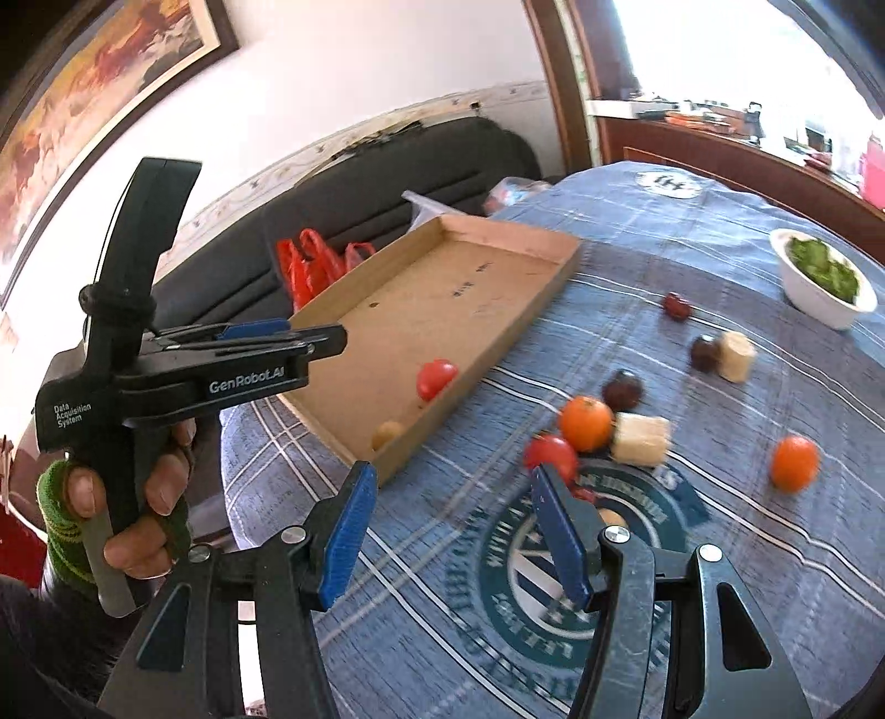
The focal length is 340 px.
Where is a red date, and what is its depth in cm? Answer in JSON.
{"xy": [678, 306], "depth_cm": 24.2}
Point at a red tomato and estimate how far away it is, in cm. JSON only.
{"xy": [436, 378], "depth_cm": 23.8}
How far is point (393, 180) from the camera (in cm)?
103.4
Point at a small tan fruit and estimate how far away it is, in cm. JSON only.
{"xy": [388, 433], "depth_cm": 22.5}
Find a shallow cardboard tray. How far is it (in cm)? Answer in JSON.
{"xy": [531, 310], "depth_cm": 27.3}
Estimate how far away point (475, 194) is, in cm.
111.1
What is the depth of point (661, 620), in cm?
11.7
